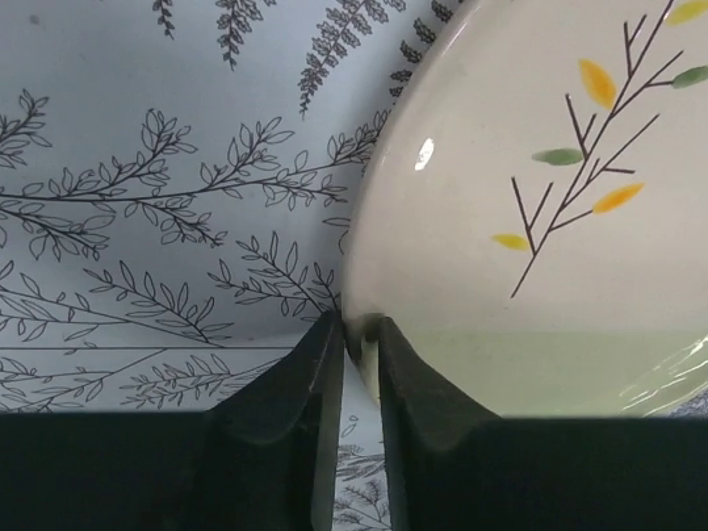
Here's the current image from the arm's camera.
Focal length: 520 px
### Is the plate at (582,208) more distant from the camera than 31 centimeters? (Y/N)
N

### Is pixel (179,95) more distant from the camera than 6 centimeters? (Y/N)
Y

### Is pixel (105,314) more distant from the camera than 20 centimeters? (Y/N)
N

### Is pixel (614,47) more distant from the camera than 6.1 centimeters? (Y/N)
Y

### Is pixel (26,335) more distant from the camera than 20 centimeters? (Y/N)
N

